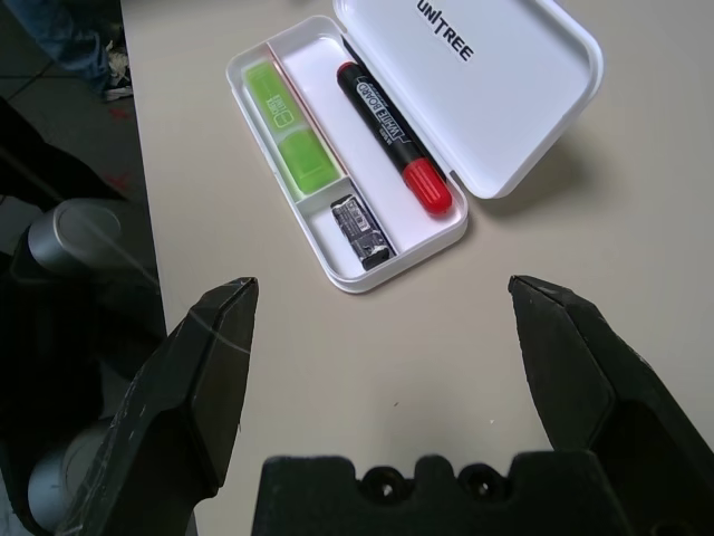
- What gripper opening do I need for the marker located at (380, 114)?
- roughly 0.7 in
